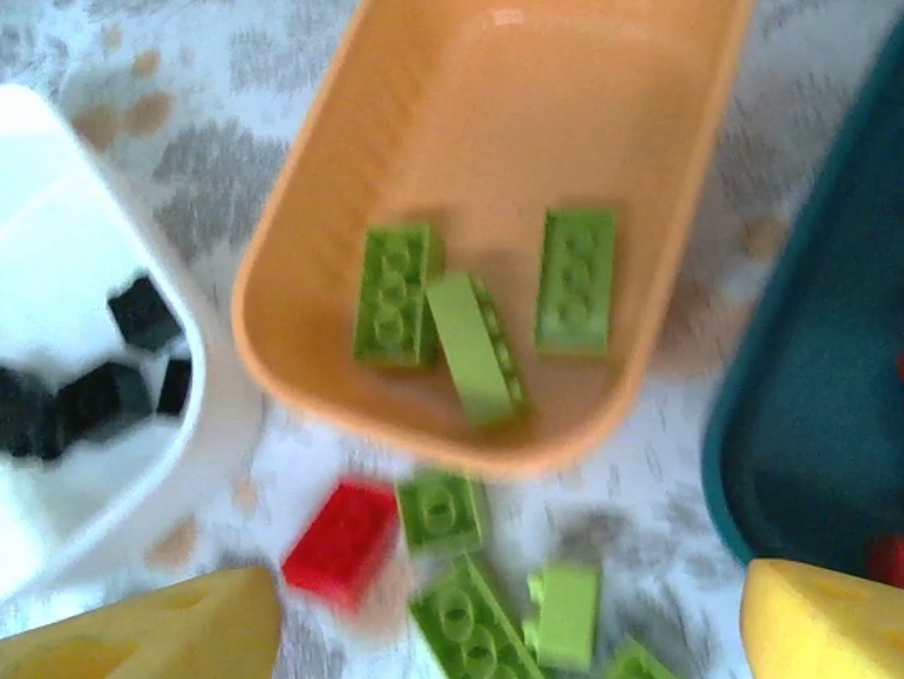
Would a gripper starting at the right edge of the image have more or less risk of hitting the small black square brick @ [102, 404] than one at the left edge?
Less.
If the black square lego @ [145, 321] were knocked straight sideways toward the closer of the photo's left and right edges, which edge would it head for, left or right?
Left.
